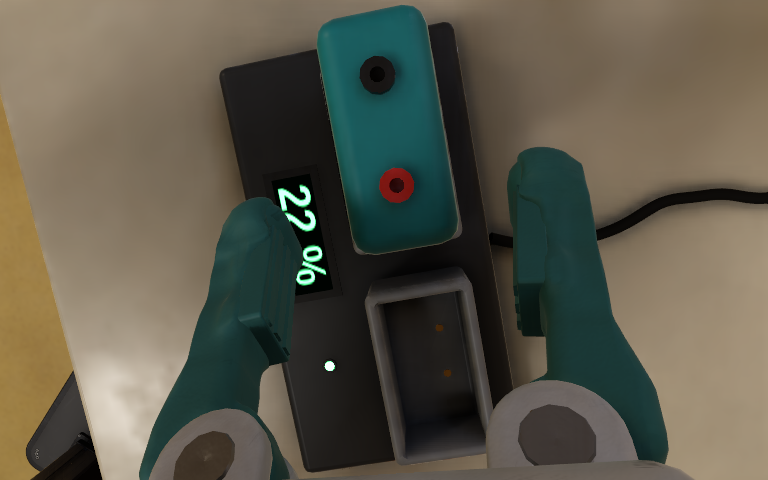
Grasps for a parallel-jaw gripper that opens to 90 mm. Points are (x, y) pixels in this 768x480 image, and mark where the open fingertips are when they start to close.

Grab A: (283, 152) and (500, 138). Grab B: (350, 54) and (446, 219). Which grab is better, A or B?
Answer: A

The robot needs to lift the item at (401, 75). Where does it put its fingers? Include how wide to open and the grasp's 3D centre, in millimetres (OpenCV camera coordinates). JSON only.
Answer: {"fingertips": [[310, 156], [473, 126]], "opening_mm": 52, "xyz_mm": [2, -31, 151]}

